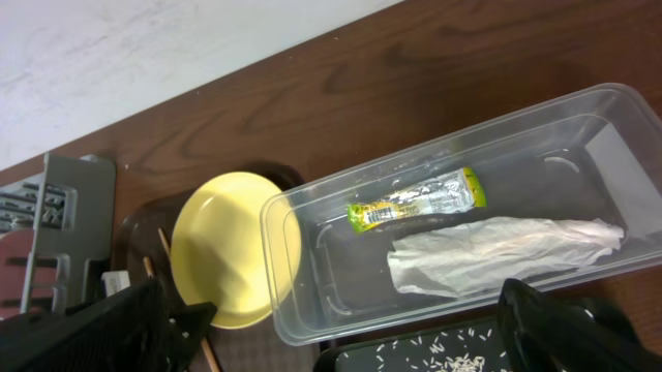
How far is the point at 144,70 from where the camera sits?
489 mm

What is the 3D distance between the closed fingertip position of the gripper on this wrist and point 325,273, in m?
0.294

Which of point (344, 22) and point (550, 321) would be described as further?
point (344, 22)

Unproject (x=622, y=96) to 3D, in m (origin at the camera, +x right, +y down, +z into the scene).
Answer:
(0.225, -0.067, 0.255)

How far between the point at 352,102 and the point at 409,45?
10.4 centimetres

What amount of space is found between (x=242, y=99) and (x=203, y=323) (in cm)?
31.1

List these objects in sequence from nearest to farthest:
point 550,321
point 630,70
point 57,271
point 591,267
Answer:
point 550,321 < point 591,267 < point 630,70 < point 57,271

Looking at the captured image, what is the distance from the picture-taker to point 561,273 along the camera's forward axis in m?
0.302

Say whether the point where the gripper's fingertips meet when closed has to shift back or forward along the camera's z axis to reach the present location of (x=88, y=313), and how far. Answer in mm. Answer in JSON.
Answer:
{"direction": "back", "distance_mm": 25}

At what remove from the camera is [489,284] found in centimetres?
31.2

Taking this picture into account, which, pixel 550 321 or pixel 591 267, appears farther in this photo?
pixel 591 267

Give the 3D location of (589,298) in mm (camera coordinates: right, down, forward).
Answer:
(234, 102, 298)

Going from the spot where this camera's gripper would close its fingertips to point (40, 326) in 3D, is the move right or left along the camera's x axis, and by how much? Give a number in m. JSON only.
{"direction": "left", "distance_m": 0.202}

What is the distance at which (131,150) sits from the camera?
0.552 meters

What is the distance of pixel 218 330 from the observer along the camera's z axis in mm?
409

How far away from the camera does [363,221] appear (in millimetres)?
350

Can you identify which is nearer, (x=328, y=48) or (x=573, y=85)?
(x=573, y=85)

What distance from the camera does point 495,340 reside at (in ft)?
1.022

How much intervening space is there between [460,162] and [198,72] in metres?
0.405

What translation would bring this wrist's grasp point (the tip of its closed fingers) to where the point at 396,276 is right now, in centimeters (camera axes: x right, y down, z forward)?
(6.9, 5.8, 24.3)

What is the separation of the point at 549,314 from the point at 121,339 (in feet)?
0.319

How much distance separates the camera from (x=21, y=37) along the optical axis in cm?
40.6

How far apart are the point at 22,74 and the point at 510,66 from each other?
63.3 centimetres

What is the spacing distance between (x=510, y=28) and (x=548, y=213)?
0.741 feet

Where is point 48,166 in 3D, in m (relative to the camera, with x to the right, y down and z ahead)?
(-0.382, -0.024, 0.454)

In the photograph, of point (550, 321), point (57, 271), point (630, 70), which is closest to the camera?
point (550, 321)

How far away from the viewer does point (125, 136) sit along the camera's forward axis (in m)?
0.566
